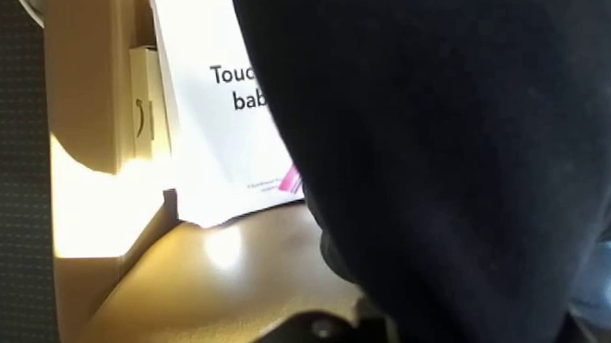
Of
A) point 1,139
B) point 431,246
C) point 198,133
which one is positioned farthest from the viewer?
point 1,139

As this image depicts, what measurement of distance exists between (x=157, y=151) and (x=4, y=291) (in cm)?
111.2

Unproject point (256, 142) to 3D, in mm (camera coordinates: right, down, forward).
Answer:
(-60, -35, 838)

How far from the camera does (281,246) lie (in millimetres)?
769

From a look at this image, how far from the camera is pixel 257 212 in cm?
84.2

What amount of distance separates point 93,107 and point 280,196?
0.244 m

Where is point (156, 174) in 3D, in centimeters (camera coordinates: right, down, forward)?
(-18.0, 0.5, 82.4)

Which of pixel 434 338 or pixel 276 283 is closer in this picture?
pixel 434 338

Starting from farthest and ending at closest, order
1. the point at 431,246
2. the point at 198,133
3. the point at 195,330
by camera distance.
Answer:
the point at 198,133 → the point at 195,330 → the point at 431,246

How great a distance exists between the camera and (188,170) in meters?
0.796

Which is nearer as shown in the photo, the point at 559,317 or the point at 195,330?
the point at 559,317

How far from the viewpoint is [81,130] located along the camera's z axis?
2.570ft

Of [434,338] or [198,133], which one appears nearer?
[434,338]

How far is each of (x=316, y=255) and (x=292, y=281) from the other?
0.048 meters

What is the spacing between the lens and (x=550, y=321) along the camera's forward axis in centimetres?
11.0

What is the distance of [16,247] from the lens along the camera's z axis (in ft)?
5.510

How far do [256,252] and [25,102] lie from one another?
3.546 ft

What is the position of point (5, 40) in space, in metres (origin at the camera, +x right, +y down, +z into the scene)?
(-0.700, -0.305, 1.629)

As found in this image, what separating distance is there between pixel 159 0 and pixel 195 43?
0.198 feet

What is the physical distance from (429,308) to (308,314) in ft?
0.077

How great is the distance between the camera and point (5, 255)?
1.692m

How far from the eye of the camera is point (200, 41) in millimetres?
800

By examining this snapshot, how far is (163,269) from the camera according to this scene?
77.1cm
